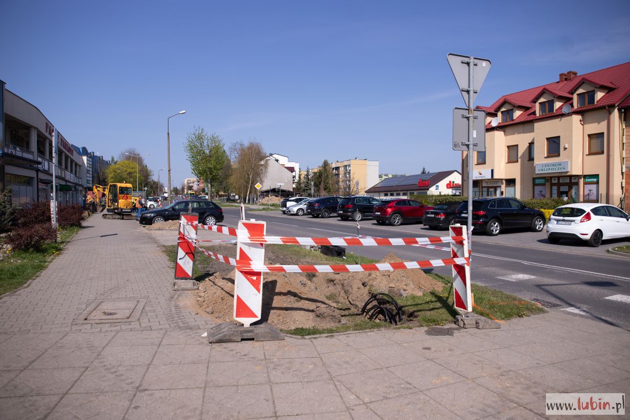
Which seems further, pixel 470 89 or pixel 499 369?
pixel 470 89

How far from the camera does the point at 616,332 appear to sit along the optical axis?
579cm

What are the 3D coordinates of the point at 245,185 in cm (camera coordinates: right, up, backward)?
(-1088, 385, -6981)

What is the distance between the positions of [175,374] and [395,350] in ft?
7.59

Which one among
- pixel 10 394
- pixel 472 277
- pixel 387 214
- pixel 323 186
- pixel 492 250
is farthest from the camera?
pixel 323 186

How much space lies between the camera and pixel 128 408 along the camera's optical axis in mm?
3453

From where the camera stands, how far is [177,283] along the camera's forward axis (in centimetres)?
801

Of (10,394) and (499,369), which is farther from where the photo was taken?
(499,369)

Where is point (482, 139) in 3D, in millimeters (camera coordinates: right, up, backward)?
(2720, 1145, -7184)

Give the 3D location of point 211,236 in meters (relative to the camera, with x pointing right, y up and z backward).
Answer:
(-4.50, -1.15, -19.23)

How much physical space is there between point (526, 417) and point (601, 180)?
99.1 ft

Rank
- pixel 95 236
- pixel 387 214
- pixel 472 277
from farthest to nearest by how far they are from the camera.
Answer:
pixel 387 214 > pixel 95 236 > pixel 472 277

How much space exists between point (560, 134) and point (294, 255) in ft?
84.8

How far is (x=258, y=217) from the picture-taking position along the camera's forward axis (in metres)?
38.1

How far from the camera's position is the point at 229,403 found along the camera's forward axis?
11.6ft

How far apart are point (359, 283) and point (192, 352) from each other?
3752 millimetres

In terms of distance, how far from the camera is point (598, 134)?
28.9 metres

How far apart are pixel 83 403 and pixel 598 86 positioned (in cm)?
3385

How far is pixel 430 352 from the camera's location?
4855 millimetres

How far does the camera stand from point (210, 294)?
23.2 ft

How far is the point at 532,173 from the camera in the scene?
111ft

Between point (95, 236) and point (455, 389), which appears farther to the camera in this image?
point (95, 236)

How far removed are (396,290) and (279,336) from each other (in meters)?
3.00
